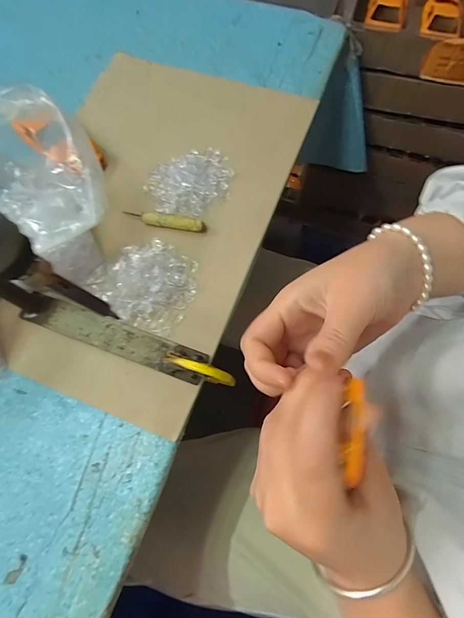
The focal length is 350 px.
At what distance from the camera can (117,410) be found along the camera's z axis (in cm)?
30.5

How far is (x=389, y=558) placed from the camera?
7.35 inches

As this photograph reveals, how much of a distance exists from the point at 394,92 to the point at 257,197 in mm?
330

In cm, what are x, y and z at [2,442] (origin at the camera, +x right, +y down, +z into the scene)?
(-19.7, 11.5, 30.4)

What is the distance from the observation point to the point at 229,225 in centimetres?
36.9

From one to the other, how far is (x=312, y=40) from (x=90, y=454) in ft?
1.779

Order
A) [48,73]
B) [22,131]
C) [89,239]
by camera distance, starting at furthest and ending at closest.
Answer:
[48,73] → [22,131] → [89,239]

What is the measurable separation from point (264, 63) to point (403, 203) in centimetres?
36.4

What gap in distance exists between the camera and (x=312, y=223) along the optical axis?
2.506ft

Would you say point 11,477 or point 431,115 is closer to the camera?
point 11,477

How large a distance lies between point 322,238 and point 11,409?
0.653 m

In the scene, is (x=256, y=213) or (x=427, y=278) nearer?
(x=427, y=278)

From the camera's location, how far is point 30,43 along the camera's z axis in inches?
18.97

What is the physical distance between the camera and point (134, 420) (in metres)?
0.302

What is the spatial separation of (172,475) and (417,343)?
0.347 metres

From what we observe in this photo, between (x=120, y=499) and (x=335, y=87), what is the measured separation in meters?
0.565

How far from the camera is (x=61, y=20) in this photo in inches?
19.51

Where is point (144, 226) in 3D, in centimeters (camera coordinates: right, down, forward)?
(-9.3, -8.7, 37.5)

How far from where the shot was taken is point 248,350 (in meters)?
0.219

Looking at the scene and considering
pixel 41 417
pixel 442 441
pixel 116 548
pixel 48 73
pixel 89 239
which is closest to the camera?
pixel 442 441

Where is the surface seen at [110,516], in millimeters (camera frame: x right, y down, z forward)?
(-95, 162, 278)

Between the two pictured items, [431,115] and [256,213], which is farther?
[431,115]

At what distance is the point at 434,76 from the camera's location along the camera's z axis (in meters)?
0.500
